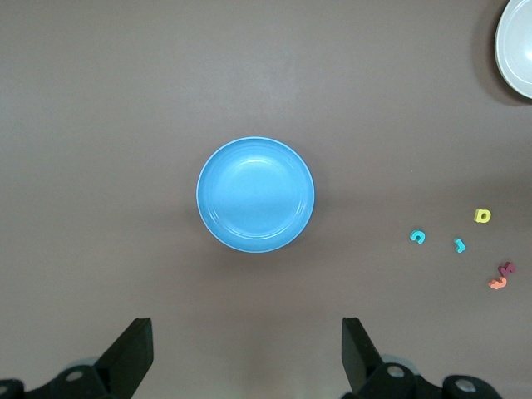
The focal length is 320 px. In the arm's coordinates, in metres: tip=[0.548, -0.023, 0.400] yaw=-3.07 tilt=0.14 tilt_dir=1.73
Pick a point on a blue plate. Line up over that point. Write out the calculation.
Blue plate: pixel (255, 186)
Spot straight below the gripper: (259, 186)
Error right in the image ~ -0.006 m
Error up in the image ~ 0.000 m
Image right, in the arm's axes = (cos(yaw), sin(yaw)) = (cos(-3.07), sin(-3.07)) = (-0.997, -0.072)
Image up, in the arm's axes = (-sin(yaw), cos(yaw)) = (0.072, -0.997)
Move = error right * image right + error up * image up = -0.006 * (-0.997, -0.072) + 0.000 * (0.072, -0.997) = (0.006, 0.000) m
New position = tip + move = (0.548, -0.023) + (0.006, 0.000) = (0.554, -0.023) m
Distance to move = sqrt(0.006**2 + 0.000**2) = 0.006 m
Lined up to begin with (within 0.02 m)? 0.006 < 0.02, so yes
